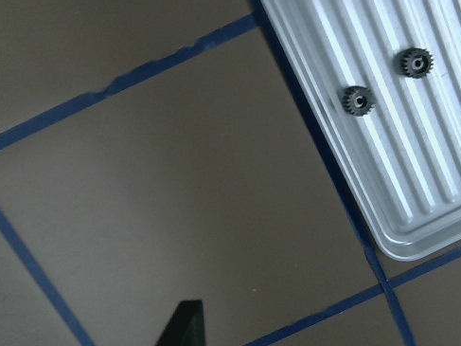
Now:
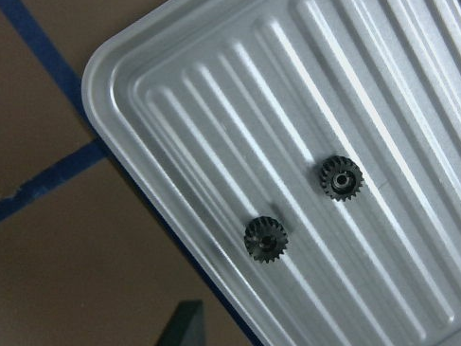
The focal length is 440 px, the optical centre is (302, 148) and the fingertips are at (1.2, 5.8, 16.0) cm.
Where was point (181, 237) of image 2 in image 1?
[303, 90]
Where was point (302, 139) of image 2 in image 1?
[393, 31]
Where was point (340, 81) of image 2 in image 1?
out of view
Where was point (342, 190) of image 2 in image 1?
[416, 70]
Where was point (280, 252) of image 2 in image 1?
[366, 113]
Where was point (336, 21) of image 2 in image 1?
out of view
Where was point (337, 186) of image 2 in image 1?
[413, 67]
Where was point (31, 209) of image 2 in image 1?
[202, 57]
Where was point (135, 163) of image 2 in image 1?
[284, 32]
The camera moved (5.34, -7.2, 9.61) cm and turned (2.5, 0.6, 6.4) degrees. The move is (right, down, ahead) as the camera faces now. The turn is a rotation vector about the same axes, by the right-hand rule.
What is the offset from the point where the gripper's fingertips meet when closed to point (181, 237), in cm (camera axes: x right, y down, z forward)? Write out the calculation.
Same point in image 1: (303, 90)
Lens distortion: small
Corrected for the turn = (303, 90) rotated by (-2.5, -0.6, -6.4) degrees = (293, 110)
Parallax in y = 110 − 237 = -127 px
Pixels from centre = 110 − 148 = -38 px
Depth = (focal length × move down − pixels from centre × move ahead) / parallax = (440 × (-7.2) − (-38) × 9.61) / (-127) = (-3168 − (-365.18)) / (-127) = -2802.82 / (-127) = 22.1 cm
Right of the camera = (x − centre x) × depth / focal length = (181 − 302) × 22.1 / 440 = -6.1 cm
Down from the camera = (y − centre y) × depth / focal length = (237 − 148) × 22.1 / 440 = 4.5 cm
Offset = (right, down, depth) − fingertips = (-6.1, 4.5, 22.1) − (1.2, 5.8, 16.0) = (-7.3, -1.3, 6.1) cm
Between the fingers? no
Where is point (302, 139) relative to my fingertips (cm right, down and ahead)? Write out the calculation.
Same point in image 1: (393, 31)
Lens distortion: small
Corrected for the turn = (393, 31) rotated by (-2.5, -0.6, -6.4) degrees = (375, 43)
Parallax in y = 43 − 139 = -96 px
Pixels from centre = 43 − 148 = -105 px
Depth = (focal length × move down − pixels from centre × move ahead) / parallax = (440 × (-7.2) − (-105) × 9.61) / (-96) = (-3168 − (-1009.05)) / (-96) = -2158.95 / (-96) = 22.5 cm
Right of the camera = (x − centre x) × depth / focal length = (302 − 302) × 22.5 / 440 = 0.0 cm
Down from the camera = (y − centre y) × depth / focal length = (139 − 148) × 22.5 / 440 = -0.5 cm
Offset = (right, down, depth) − fingertips = (0.0, -0.5, 22.5) − (1.2, 5.8, 16.0) = (-1.2, -6.3, 6.5) cm
Between the fingers? no
